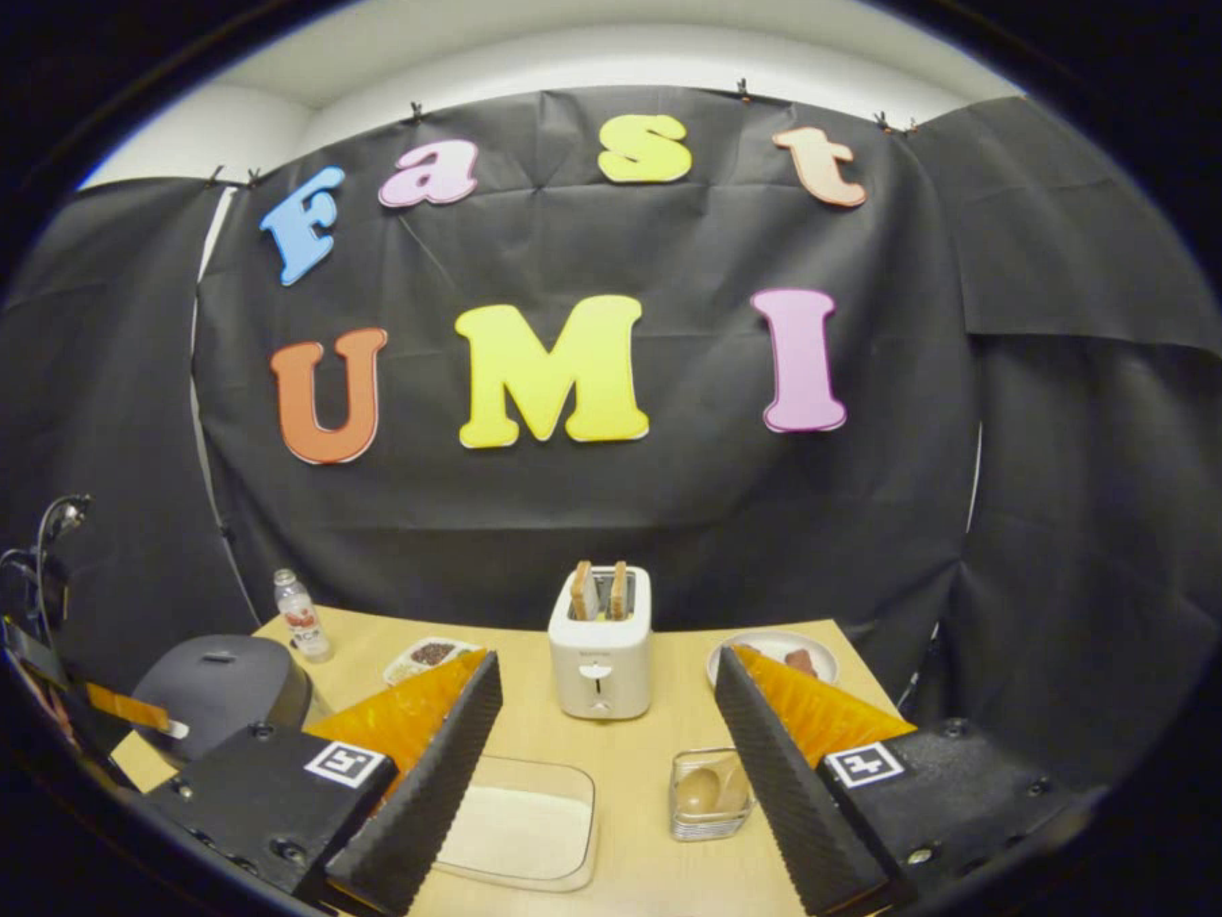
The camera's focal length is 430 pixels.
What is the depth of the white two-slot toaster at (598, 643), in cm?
50.9
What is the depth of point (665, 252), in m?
0.742
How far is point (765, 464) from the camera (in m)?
0.783
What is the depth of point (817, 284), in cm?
71.5
